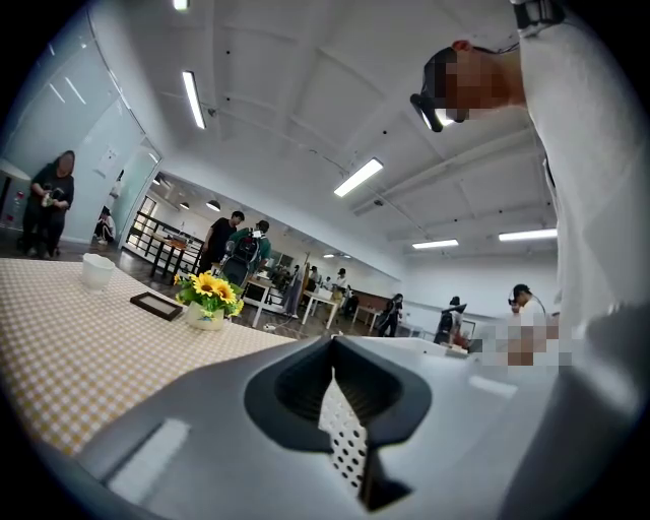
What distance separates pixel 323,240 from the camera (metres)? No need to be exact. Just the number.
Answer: 4.0
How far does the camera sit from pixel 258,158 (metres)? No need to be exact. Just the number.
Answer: 3.2
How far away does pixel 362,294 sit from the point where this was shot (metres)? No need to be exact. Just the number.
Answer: 5.8
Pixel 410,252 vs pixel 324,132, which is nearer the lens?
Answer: pixel 324,132
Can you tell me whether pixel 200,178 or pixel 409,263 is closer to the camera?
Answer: pixel 200,178
